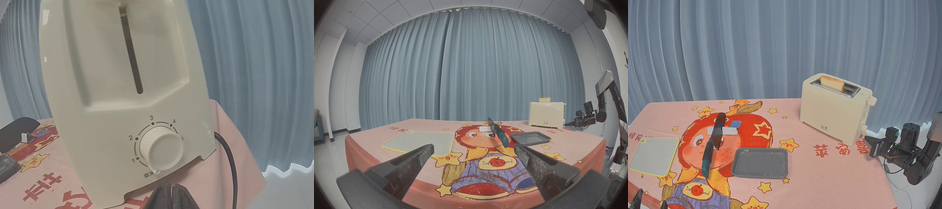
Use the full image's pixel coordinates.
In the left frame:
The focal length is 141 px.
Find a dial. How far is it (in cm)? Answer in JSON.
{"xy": [161, 147], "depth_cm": 9.1}
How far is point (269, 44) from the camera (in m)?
0.647
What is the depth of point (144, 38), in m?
0.093
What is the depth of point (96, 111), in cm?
7.9
